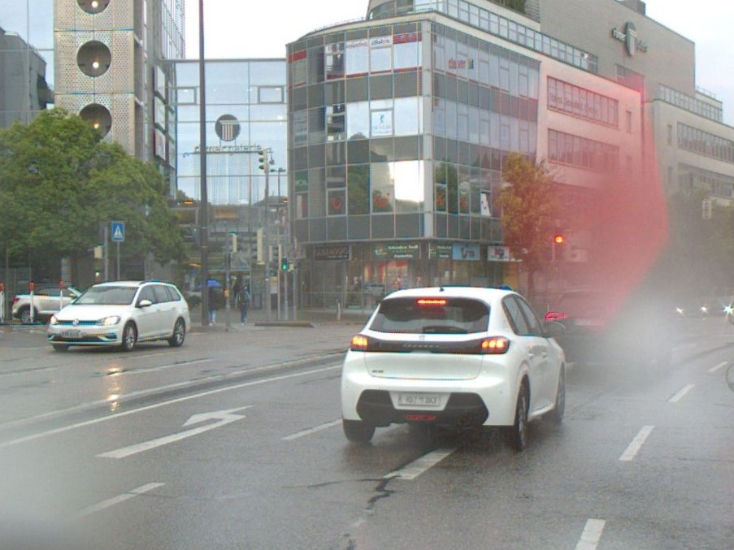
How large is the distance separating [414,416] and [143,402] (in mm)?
5629

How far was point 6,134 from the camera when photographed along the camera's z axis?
6940cm

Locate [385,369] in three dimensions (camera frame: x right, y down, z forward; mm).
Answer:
(166, 805, 11793)

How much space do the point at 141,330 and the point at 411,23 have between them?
1994 inches

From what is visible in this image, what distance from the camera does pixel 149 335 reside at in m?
28.5

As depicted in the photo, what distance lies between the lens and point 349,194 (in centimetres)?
7806

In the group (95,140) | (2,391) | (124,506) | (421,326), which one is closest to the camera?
(124,506)

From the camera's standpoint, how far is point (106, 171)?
224 ft

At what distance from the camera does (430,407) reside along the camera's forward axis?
38.1ft

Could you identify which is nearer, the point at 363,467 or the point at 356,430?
the point at 363,467

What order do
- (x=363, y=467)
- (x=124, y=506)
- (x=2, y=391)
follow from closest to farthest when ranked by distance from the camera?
(x=124, y=506), (x=363, y=467), (x=2, y=391)

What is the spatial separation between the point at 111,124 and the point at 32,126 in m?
9.28

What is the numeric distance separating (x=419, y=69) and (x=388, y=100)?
2559 mm

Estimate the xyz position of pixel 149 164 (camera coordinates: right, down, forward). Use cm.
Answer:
(-1204, -583, 7223)

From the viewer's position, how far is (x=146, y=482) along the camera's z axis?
9.81 metres

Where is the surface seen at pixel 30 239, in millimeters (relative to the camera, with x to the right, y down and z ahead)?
(-16876, -1709, 64934)

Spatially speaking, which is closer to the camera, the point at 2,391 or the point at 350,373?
the point at 350,373

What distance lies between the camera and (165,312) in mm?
29252

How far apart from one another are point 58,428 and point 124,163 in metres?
56.7

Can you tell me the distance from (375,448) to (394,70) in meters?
66.2

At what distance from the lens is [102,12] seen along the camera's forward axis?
78.2m

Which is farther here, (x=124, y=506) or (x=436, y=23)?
(x=436, y=23)

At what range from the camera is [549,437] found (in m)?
12.9
